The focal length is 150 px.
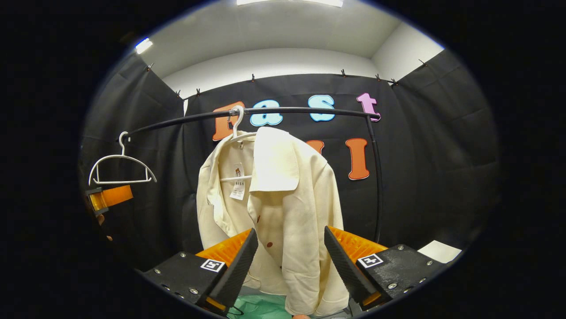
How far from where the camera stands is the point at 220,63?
4.183 ft

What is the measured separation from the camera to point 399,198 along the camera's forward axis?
0.856 metres

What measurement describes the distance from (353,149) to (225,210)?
90.8cm

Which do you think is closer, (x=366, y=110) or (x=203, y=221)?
(x=203, y=221)

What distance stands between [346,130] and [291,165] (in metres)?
0.882

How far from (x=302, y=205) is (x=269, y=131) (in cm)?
16.9

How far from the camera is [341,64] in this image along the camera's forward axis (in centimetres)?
110.6

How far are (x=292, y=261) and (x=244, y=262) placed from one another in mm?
167

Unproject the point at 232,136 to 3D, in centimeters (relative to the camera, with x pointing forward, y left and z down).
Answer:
(34.5, 13.3, -7.9)

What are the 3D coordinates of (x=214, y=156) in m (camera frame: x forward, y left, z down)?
(0.335, 0.179, -0.020)

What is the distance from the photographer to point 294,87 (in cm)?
105.2

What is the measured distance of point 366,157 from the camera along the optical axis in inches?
35.23

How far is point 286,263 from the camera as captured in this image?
0.208m

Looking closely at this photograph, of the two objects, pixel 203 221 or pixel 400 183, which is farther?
pixel 400 183

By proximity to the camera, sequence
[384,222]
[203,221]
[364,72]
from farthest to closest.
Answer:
1. [364,72]
2. [384,222]
3. [203,221]

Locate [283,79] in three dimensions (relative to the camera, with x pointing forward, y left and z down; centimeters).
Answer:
(107.8, 0.5, -85.2)

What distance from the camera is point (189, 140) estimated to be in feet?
3.451

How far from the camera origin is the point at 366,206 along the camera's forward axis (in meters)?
0.871

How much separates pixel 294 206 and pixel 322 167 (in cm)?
8.3

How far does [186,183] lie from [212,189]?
954 millimetres

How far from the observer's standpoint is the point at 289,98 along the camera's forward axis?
1.044 m

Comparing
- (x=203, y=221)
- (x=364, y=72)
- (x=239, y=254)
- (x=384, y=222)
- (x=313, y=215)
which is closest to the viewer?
(x=239, y=254)
